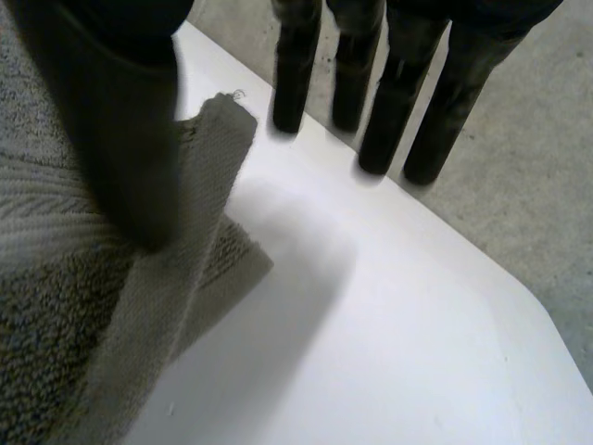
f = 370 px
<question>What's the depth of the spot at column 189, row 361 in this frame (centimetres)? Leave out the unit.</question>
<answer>12.6</answer>
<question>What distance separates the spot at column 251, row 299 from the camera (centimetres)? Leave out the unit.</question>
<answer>16.5</answer>
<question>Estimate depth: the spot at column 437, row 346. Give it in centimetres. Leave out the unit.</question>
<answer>23.0</answer>
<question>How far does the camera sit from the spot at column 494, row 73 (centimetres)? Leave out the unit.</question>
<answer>45.0</answer>
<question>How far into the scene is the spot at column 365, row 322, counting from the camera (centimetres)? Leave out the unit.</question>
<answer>20.5</answer>
